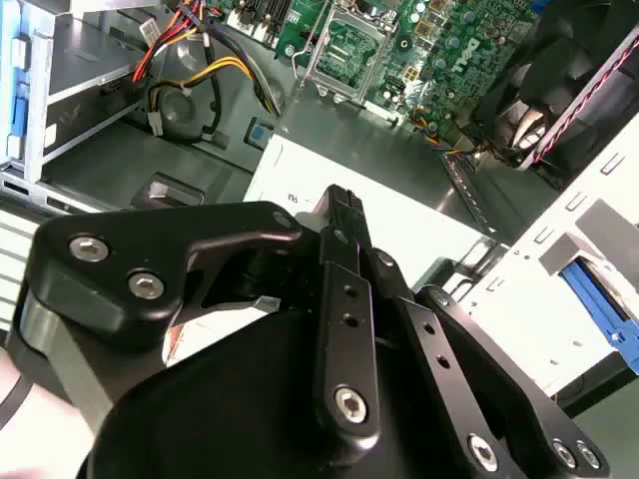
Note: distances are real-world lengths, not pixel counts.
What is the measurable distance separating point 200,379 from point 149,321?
1.3 cm

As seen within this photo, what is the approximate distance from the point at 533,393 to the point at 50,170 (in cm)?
28.5

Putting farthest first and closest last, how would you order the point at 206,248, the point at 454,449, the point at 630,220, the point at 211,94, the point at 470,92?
the point at 630,220 > the point at 211,94 > the point at 470,92 > the point at 206,248 > the point at 454,449

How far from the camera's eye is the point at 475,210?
249 mm

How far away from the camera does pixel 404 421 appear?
0.245 ft

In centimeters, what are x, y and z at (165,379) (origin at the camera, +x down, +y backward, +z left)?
(2.3, -6.3, 2.5)

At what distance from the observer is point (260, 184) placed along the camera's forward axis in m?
0.211

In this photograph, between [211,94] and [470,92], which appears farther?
[211,94]

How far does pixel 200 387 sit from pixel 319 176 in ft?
0.510

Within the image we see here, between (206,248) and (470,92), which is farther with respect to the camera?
(470,92)

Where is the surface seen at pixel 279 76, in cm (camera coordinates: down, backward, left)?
(-13.3, -32.4, 3.2)

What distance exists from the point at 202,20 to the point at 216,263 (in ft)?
0.792

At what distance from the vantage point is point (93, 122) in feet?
0.849

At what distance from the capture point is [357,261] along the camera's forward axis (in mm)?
113

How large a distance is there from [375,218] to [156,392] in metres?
0.173

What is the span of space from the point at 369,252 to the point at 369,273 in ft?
0.033

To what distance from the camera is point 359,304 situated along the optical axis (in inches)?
3.55

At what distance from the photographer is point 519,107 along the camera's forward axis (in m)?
0.246

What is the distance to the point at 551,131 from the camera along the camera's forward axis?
18.5 centimetres

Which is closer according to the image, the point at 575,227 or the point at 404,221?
the point at 404,221

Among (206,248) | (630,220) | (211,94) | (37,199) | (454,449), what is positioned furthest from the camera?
(630,220)

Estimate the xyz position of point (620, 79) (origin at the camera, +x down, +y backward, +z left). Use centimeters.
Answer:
(-7.0, -17.2, -13.3)

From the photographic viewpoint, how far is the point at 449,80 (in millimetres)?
308
